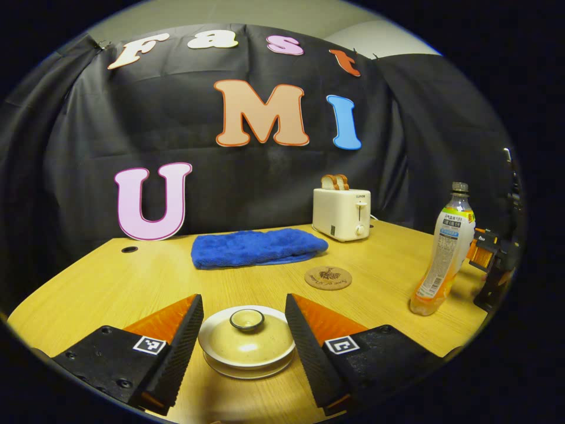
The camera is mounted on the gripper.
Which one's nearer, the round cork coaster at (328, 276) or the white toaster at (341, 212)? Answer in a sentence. Between the round cork coaster at (328, 276) and the white toaster at (341, 212), the one that comes first in depth is the round cork coaster.
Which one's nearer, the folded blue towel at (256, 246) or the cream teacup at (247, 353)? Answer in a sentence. Between the folded blue towel at (256, 246) and the cream teacup at (247, 353), the one that comes first in depth is the cream teacup.
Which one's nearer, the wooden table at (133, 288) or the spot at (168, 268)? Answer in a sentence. Between the wooden table at (133, 288) and the spot at (168, 268), the one that comes first in depth is the wooden table at (133, 288).
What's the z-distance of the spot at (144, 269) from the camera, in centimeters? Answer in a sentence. From where the picture was taken, the spot at (144, 269) is about 31.6 cm away.
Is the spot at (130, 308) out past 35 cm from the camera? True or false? False.
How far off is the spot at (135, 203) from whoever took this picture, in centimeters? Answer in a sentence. From the lens, the spot at (135, 203) is about 52.6 cm away.
